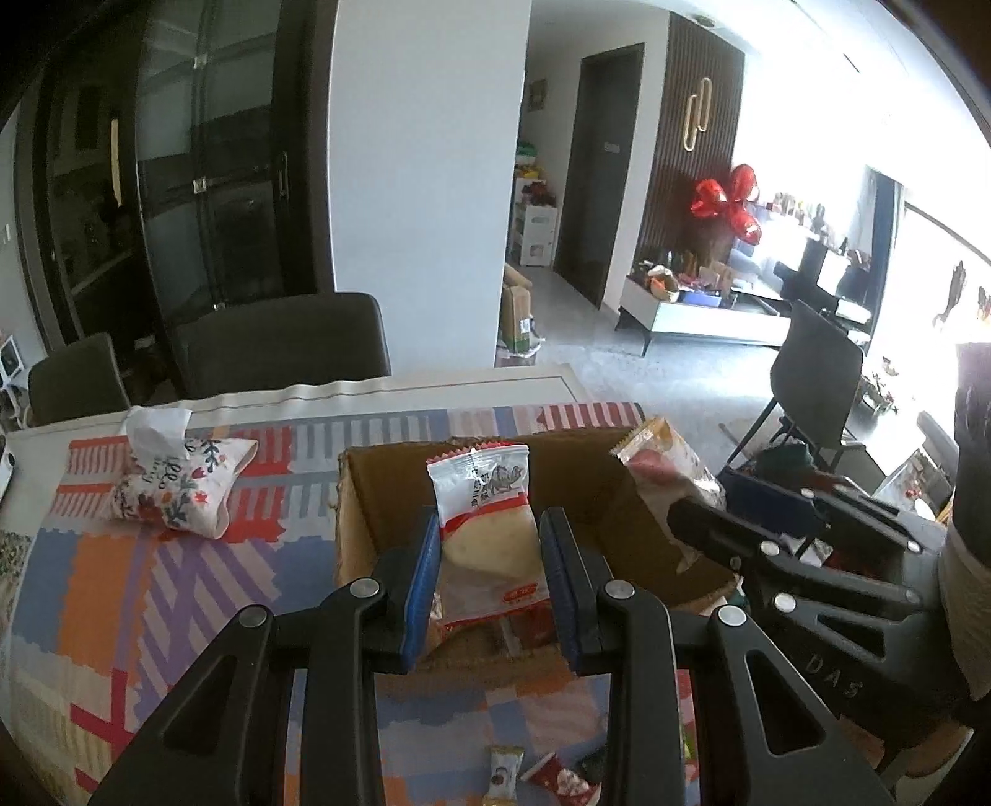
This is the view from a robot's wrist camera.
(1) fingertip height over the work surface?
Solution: 22.1 centimetres.
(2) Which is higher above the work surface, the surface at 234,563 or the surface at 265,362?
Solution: The surface at 265,362.
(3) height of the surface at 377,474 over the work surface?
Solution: 12.9 centimetres.
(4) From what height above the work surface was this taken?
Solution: 33.2 centimetres.
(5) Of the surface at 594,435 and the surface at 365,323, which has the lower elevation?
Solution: The surface at 365,323.
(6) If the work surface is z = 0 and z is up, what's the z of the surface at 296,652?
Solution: 25.1 centimetres.
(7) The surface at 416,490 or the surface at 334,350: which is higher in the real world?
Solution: The surface at 416,490.
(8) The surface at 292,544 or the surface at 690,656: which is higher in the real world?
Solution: The surface at 690,656.
